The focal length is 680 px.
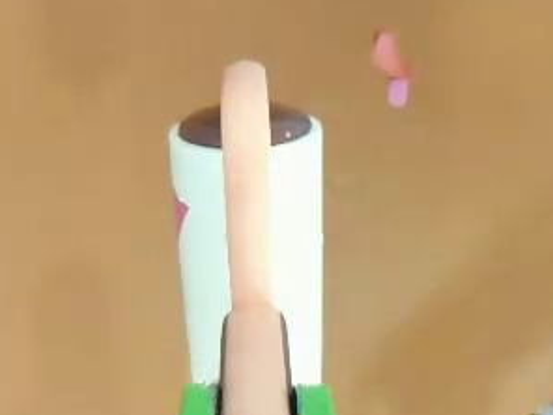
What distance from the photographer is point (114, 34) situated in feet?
1.200

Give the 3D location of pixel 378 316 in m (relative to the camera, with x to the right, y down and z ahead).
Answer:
(0.089, 0.094, 0.580)

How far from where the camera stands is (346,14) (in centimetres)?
46.3

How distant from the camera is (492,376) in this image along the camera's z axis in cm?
75.4

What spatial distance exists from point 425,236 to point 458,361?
0.597 feet

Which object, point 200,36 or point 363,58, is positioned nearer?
point 200,36

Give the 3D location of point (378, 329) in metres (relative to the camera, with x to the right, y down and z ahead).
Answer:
(0.090, 0.107, 0.585)

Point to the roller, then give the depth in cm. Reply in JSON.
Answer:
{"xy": [247, 236], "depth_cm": 15.5}

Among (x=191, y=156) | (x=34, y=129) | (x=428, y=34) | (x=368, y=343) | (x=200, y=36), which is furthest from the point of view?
(x=368, y=343)

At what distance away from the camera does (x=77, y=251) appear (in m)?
0.388

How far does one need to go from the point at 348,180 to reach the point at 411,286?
145mm

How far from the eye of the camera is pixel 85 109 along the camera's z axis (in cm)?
36.8

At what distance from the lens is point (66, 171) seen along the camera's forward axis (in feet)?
1.214

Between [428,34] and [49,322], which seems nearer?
[49,322]

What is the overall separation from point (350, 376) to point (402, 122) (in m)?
0.224

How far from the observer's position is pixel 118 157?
1.275ft

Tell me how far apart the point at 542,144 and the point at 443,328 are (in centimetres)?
21.9

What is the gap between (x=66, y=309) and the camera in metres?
0.392
